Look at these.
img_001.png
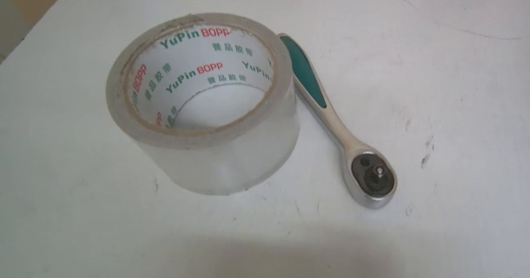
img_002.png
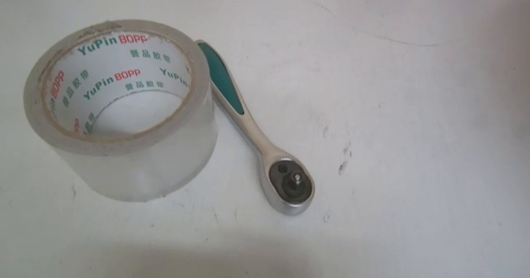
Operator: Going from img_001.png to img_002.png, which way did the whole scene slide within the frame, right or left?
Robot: Left.
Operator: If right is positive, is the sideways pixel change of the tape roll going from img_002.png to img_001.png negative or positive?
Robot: Positive.
